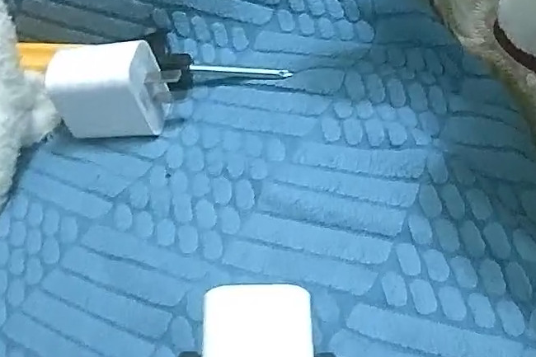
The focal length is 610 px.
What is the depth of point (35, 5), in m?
0.26
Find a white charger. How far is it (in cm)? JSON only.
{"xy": [108, 89], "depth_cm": 26.4}
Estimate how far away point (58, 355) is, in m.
0.25
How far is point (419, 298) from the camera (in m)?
0.23
